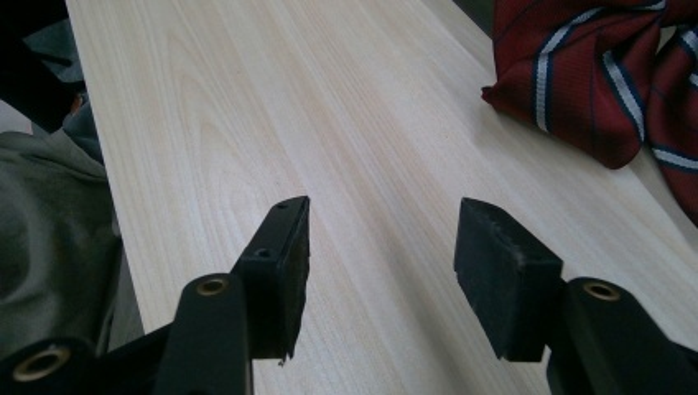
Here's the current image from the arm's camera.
Is the spot at (111,142) at a shallower depth than the spot at (611,112)? Answer: no
hey which is further back, the spot at (58,199) or the spot at (338,119) Answer: spot at (58,199)
At what distance from the camera does the spot at (553,188) appear? (in cm) Answer: 15.7
What's the camera's distance to the spot at (112,274)? (in cm) Answer: 27.3
Say how far the spot at (111,142) is from the spot at (112,274). (in cm) Answer: 11.0
Where along the depth axis is the spot at (84,246), counting from the camera? (in cm) Answer: 25.8
Please compute the straight-line distance between the spot at (611,112) and the spot at (338,119). (in cm) Answer: 12.1
